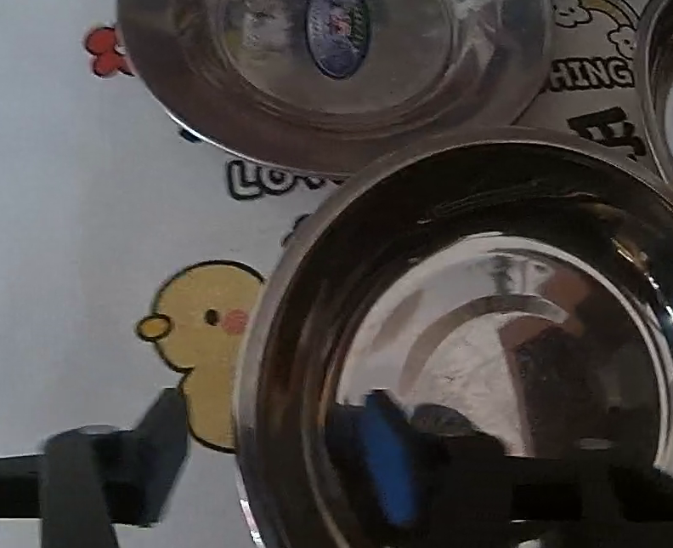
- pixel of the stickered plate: <336, 6>
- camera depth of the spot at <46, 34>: 21.9cm
